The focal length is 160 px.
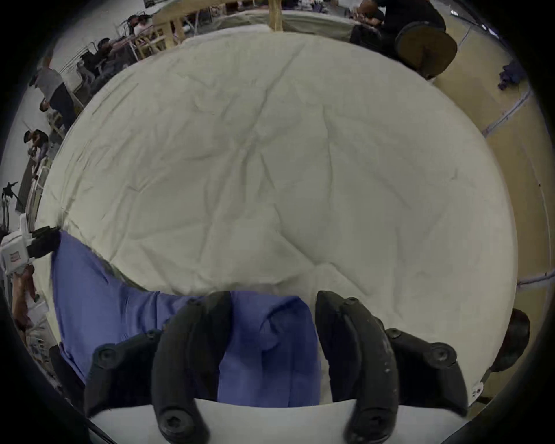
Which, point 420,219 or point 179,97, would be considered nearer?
point 420,219

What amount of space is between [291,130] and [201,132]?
91 millimetres

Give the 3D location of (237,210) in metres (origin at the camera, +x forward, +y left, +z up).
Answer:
(0.119, 0.030, 0.008)

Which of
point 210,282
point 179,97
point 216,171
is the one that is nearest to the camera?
point 210,282

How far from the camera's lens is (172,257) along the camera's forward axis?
0.358ft

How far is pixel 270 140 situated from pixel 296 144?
0.076ft

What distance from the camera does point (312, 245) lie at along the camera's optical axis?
0.113m

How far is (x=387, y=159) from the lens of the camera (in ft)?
0.440

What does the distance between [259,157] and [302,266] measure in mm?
94

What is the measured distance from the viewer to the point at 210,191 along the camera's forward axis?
12.2cm

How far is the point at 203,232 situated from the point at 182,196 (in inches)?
1.51

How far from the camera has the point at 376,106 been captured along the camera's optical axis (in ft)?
0.517

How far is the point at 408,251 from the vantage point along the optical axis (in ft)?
0.368

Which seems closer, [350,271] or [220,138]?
[350,271]

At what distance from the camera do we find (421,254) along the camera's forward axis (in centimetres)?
11.1

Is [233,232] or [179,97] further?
[179,97]

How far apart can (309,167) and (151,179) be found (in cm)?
15.0

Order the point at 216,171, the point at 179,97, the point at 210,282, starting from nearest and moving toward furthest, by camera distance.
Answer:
the point at 210,282 → the point at 216,171 → the point at 179,97

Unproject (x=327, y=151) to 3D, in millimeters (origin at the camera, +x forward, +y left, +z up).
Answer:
(133, -44, 63)

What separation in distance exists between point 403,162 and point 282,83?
0.568 ft

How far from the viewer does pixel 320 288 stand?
10.6 centimetres

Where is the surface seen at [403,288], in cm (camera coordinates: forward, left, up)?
(10.5, -10.7, -5.6)

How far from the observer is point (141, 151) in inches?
5.29
